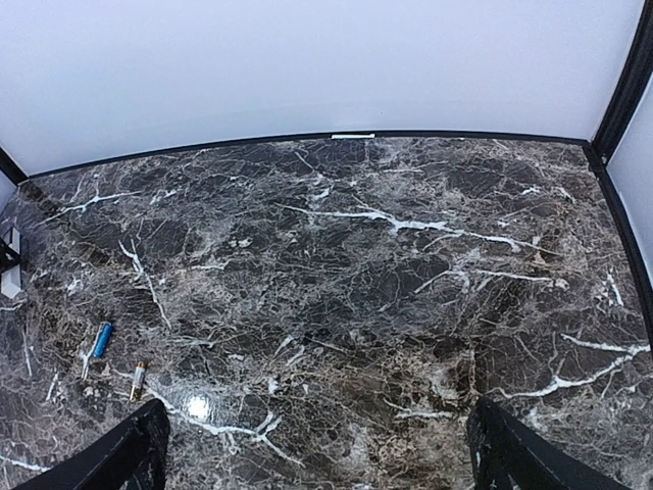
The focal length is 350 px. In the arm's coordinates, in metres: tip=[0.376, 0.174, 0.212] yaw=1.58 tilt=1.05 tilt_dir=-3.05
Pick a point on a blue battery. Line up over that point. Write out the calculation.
Blue battery: at (107, 329)
Where the gripper would land: (354, 443)
Offset right in the image ≈ -0.277 m
Offset up in the image ≈ 0.107 m
Image right, in the arm's axes = (cos(yaw), sin(yaw)) = (cos(1.58), sin(1.58)) = (-0.009, 1.000)
Image up, in the arm's axes = (-sin(yaw), cos(yaw)) = (-1.000, -0.009)
Move = offset right × image right + offset up × image up = -0.277 × (-0.009, 1.000) + 0.107 × (-1.000, -0.009) = (-0.105, -0.278) m
Target = tip + move = (0.376, 0.174) + (-0.105, -0.278) = (0.271, -0.104) m
Length of the move = √((-0.105)² + (-0.278)²) = 0.297 m
Lined up already (within 0.02 m)? 0.297 ≥ 0.02, so no
